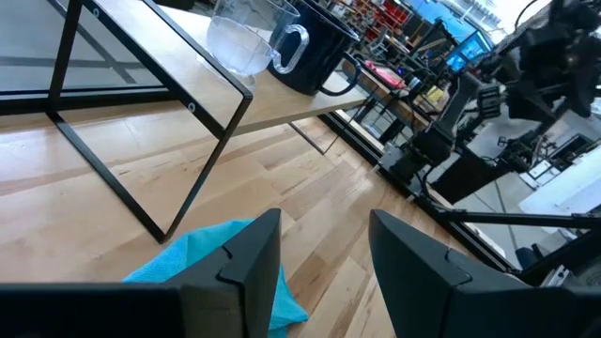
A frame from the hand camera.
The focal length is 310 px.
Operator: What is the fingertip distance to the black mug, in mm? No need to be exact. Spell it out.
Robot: Three hundred one millimetres
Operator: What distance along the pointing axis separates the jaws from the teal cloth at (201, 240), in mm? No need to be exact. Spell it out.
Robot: One hundred fifty-nine millimetres
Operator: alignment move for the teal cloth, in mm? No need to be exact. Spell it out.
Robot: Left by one hundred nine millimetres, down by one hundred nine millimetres
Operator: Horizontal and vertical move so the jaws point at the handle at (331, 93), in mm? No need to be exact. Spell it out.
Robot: Right by twenty-seven millimetres, up by fifteen millimetres
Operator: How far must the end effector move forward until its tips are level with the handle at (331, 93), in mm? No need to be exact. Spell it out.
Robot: Three hundred twenty-one millimetres
